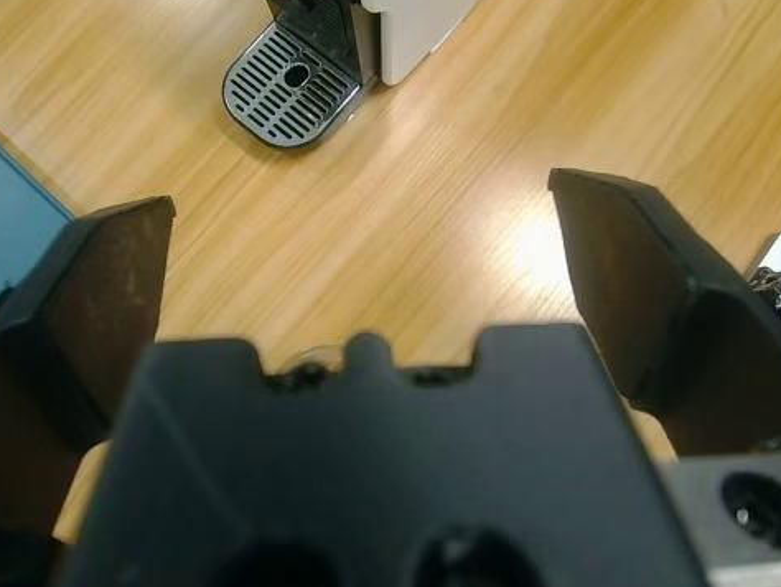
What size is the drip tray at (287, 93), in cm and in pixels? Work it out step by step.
Actual size ≈ 8.4 cm
Opposite edges: (240, 58), (331, 126)
Apparent size = √((331 − 240)² + (126 − 58)²) = 114 px
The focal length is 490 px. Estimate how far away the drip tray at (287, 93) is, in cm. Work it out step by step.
Distance = focal length × actual size / apparent size = 490 × 8.4 / 114 = 36.1 cm
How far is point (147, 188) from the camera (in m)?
0.361
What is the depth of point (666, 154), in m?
0.351
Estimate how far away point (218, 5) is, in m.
0.390
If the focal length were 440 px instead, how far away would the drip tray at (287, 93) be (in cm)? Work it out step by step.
Distance = focal length × actual size / apparent size = 440 × 8.4 / 114 = 32.4 cm
